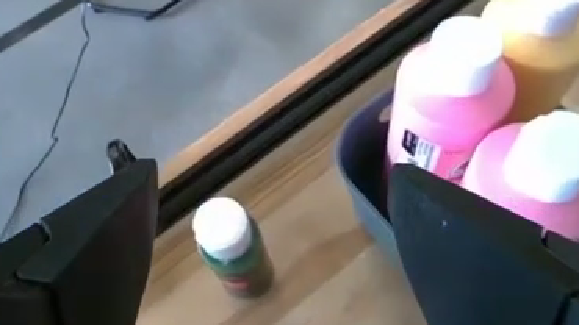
Moving the small green paint bottle at (224, 228) over to the white cap at (559, 157) requires a horizontal shift in the frame to the right.
Along the image's vertical axis, the tall yellow squeeze bottle at (542, 16) is displaced from the white cap at (559, 157) in this direction: up.
Horizontal move in the image needed to bring the tall yellow squeeze bottle at (542, 16) to the small green paint bottle at (224, 228): left.
Vertical direction of the small green paint bottle at (224, 228) from the white cap at (559, 157) in the frame: down
